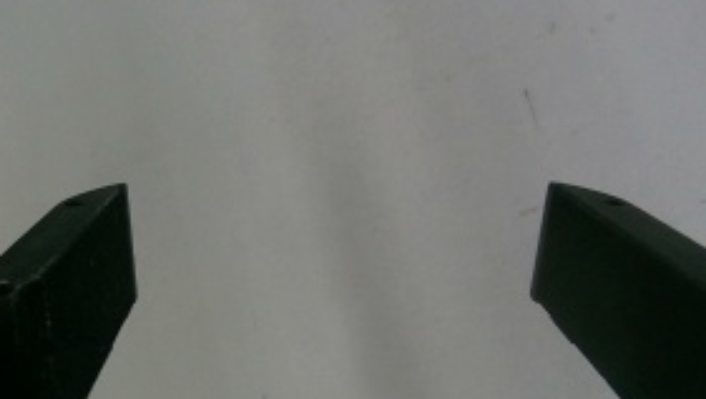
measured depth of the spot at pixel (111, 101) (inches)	8
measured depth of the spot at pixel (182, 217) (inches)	8
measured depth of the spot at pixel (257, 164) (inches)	8
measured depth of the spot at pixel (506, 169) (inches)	9
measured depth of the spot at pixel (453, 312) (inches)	9
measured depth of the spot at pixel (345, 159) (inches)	8
